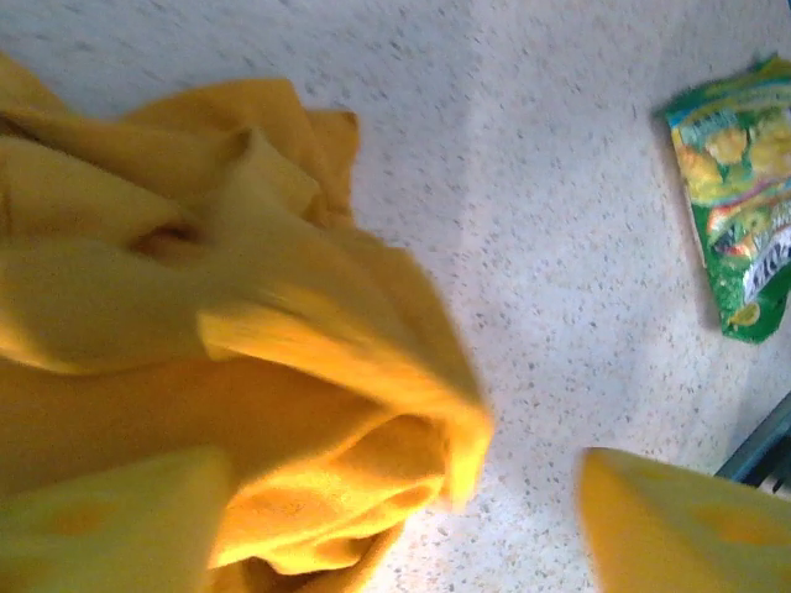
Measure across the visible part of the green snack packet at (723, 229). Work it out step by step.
Real size ~ 16.8 cm
Edge pixels: (723, 78), (723, 331)
Apparent size = 331 - 78 = 253 px
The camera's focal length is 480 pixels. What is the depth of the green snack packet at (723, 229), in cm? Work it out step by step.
Depth = focal length * real size / apparent size = 480 * 16.8 / 253 = 31.9 cm
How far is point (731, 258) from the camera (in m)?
0.30
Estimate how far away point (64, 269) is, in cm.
11.4
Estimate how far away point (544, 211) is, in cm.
25.9
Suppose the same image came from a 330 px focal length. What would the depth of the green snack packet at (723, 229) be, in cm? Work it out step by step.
Depth = focal length * real size / apparent size = 330 * 16.8 / 253 = 21.9 cm
